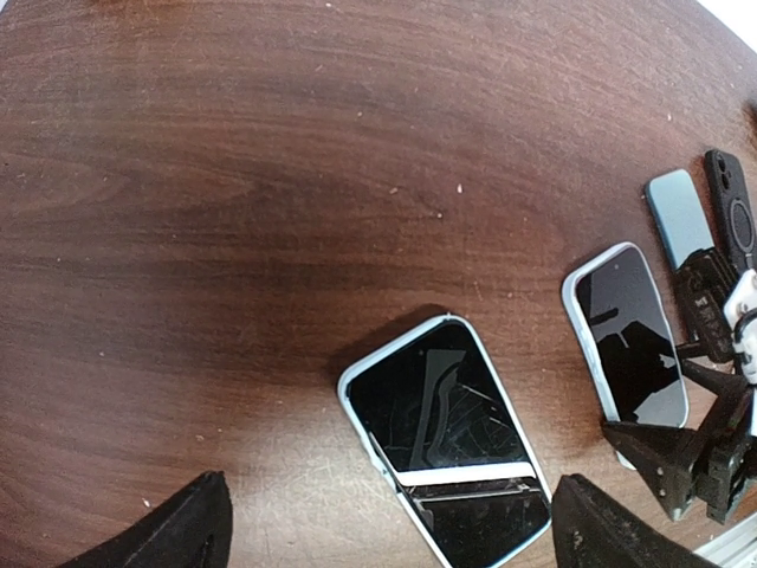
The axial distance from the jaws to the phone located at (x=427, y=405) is 90 mm.
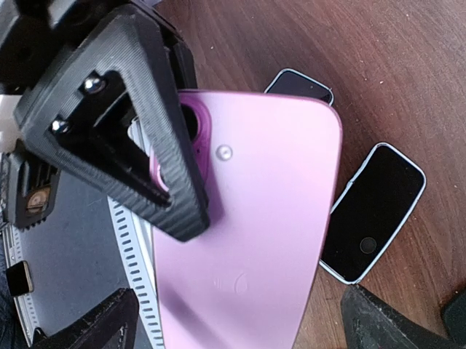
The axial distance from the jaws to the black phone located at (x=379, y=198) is 140 mm.
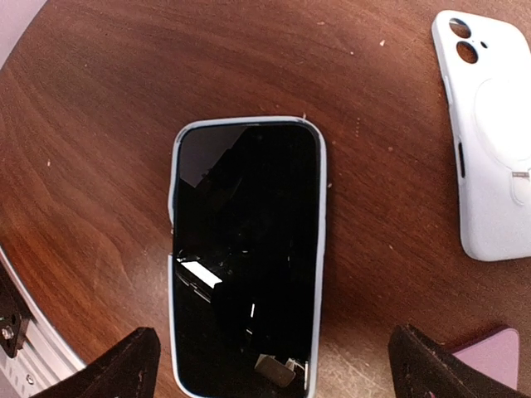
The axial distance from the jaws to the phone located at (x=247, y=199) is 57 mm.
